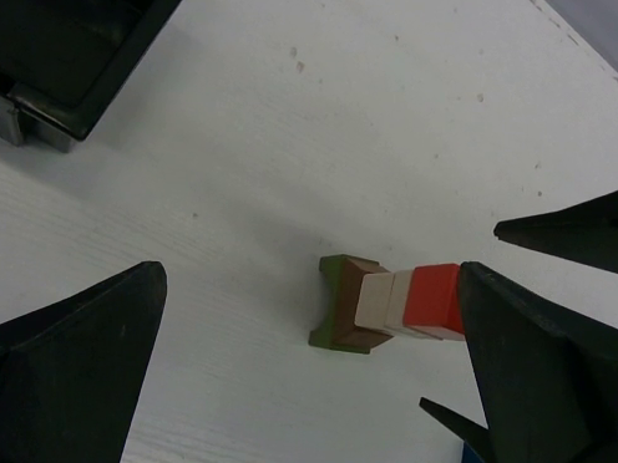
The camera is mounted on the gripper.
Operator: How far away does the surface at (109, 434) sit from the point where this was shot? Give it in centimeters. Digits only.
Robot: 11.7
Operator: The black tray at pixel (101, 87) is how far from the camera? Give it in centimeters. Digits only.
Robot: 20.7
Operator: Say the depth of the surface at (224, 100). Give it in centimeters. Digits only.
Robot: 31.4
Operator: Distance from camera: which is greater, the surface at (54, 420) or the surface at (201, 203)?
Robot: surface at (201, 203)
Operator: Is the surface at (28, 210) farther from the camera than the surface at (373, 152)? Answer yes or no.
Robot: no
